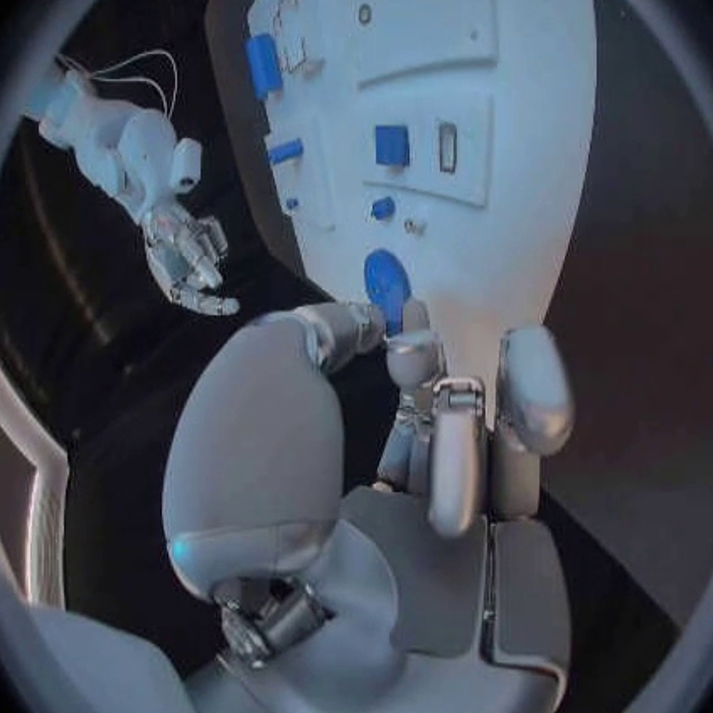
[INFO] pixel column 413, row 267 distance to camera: 21.5 cm.
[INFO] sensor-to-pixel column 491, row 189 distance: 11.6 cm.
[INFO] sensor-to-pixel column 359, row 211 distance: 23.0 cm.
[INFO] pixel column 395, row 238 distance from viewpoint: 21.4 cm.
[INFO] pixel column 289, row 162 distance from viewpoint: 28.0 cm.
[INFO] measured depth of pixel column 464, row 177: 12.2 cm.
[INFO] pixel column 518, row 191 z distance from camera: 10.3 cm.
